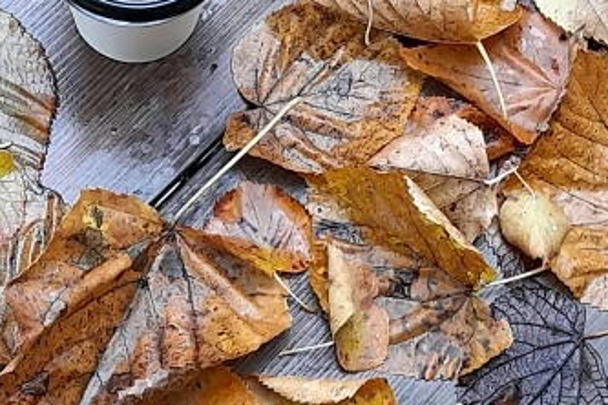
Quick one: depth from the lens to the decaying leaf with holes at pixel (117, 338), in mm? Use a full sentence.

The decaying leaf with holes at pixel (117, 338) is at a depth of 815 millimetres.

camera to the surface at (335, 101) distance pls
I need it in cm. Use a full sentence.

The surface at (335, 101) has a depth from the camera of 87 centimetres.

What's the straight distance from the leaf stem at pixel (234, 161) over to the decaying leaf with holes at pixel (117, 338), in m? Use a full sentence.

The vector from the leaf stem at pixel (234, 161) to the decaying leaf with holes at pixel (117, 338) has a length of 0.10 metres.

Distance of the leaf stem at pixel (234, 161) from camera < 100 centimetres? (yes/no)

Yes

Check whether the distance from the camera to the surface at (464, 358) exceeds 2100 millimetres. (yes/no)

No

